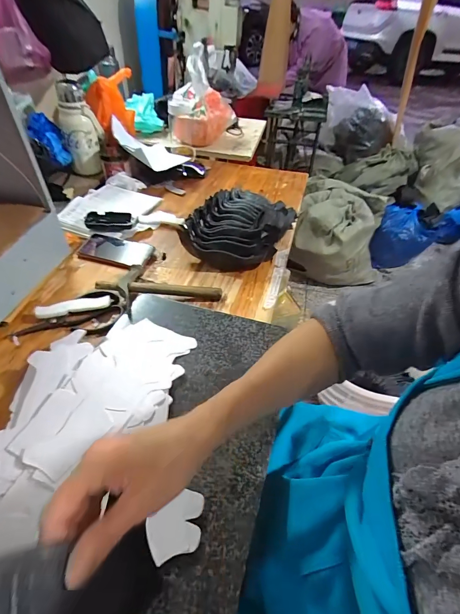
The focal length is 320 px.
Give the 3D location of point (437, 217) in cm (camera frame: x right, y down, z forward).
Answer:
(132.2, -57.1, 201.2)

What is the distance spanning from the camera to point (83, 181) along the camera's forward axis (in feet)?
3.385

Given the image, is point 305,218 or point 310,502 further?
point 305,218

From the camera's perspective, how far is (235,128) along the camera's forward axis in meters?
1.311

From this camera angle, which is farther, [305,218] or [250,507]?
[305,218]

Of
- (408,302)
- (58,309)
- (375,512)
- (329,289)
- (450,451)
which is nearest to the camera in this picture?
(450,451)

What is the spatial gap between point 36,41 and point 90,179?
407mm

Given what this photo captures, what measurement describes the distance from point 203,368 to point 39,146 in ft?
2.654

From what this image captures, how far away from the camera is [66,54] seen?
3.234 ft

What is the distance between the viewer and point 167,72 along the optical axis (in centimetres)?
203.9

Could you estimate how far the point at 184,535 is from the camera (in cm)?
32.5

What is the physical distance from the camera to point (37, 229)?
60.5cm

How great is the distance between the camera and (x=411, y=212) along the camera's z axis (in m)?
2.049

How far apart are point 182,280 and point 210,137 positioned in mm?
830

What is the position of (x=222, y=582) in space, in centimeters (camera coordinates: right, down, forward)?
(-0.7, 26.7, 30.6)

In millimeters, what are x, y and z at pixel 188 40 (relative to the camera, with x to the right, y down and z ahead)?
(-226, -1448, 1719)

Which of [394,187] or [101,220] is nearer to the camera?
[101,220]

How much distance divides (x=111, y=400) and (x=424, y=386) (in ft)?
1.179

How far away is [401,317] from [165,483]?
0.236 m

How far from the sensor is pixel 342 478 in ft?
1.239

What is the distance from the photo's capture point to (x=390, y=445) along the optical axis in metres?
0.227

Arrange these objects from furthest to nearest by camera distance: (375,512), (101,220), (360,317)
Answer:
(101,220) > (360,317) > (375,512)

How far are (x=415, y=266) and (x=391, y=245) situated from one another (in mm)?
445
